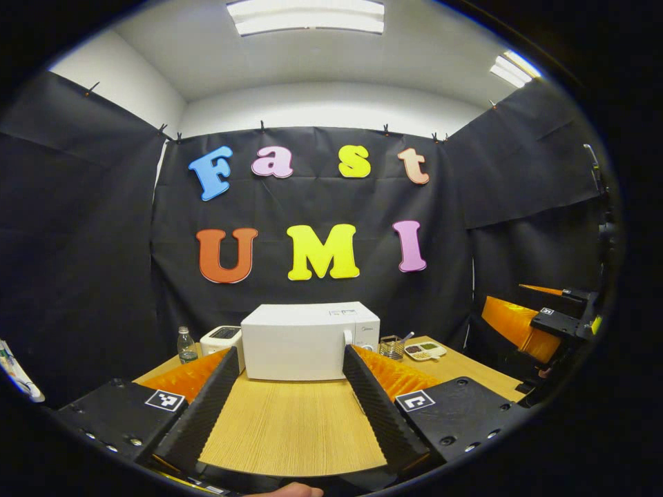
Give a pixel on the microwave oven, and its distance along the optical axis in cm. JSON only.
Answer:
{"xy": [306, 342], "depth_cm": 55.4}

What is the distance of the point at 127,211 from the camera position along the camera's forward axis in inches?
26.39

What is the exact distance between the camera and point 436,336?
1.032 m

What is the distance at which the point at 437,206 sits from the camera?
3.759ft

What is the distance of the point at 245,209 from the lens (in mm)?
1016

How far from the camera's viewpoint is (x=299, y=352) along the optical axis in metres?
0.550

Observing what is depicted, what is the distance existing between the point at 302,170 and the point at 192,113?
160.1 centimetres

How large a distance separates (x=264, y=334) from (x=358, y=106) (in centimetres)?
213.1

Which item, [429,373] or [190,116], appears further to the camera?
[190,116]

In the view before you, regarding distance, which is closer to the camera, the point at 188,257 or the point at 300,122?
the point at 188,257

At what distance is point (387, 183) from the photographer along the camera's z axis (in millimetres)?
1134

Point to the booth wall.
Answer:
[85,276]

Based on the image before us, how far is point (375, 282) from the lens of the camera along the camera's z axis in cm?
105.4

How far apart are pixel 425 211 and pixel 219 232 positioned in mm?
1077

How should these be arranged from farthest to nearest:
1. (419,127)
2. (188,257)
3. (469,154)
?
(419,127) > (469,154) > (188,257)

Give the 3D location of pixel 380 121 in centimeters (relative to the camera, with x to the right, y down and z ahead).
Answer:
(38.2, -99.1, 127.0)

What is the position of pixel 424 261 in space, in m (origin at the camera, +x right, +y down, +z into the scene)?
(0.494, 0.077, 1.093)

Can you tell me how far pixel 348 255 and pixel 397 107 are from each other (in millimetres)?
1640

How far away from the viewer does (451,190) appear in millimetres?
1166

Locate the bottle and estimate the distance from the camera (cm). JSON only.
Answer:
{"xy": [186, 345], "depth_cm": 46.8}
